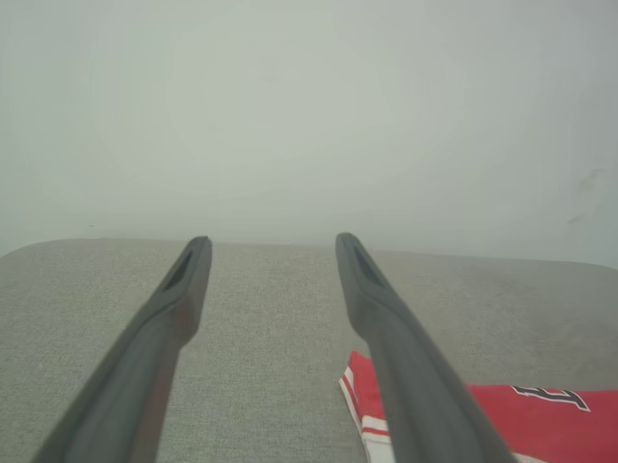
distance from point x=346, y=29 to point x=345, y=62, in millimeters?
53
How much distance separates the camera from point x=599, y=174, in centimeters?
73.1
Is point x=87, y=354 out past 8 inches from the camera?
Yes
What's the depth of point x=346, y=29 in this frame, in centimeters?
55.5
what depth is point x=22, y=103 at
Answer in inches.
21.4
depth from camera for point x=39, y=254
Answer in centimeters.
43.8
